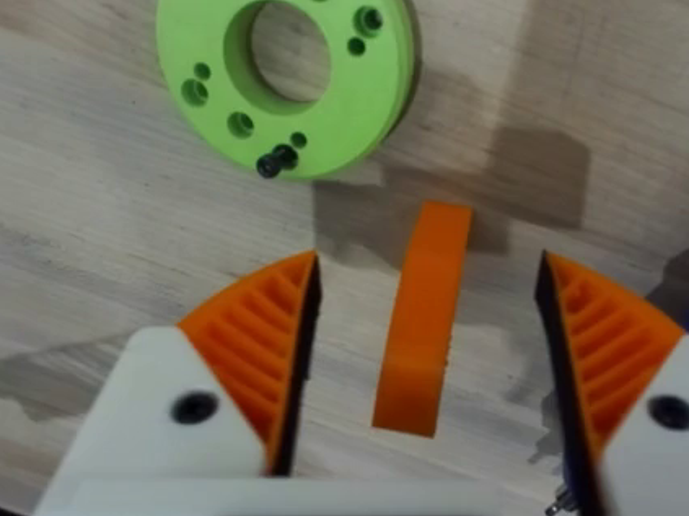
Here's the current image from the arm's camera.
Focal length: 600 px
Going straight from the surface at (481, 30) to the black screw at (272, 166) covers 9.1 centimetres.
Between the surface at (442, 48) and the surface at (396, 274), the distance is 9.9 centimetres.
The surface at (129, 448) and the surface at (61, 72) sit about 19.8 centimetres from each other.
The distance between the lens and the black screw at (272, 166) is 22.5 centimetres.
